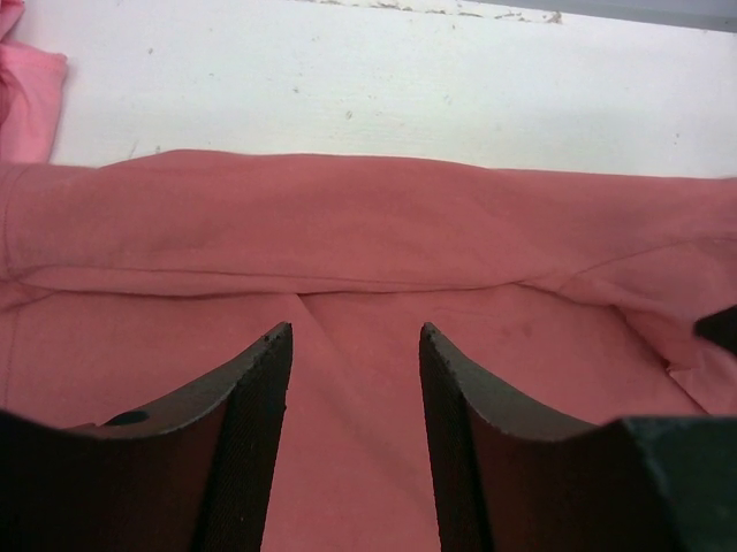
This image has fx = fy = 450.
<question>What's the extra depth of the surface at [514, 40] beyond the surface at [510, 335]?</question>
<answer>5.2 centimetres</answer>
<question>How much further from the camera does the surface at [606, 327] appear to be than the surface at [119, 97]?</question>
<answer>5.1 centimetres</answer>
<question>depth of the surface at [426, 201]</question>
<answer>33.9 centimetres</answer>
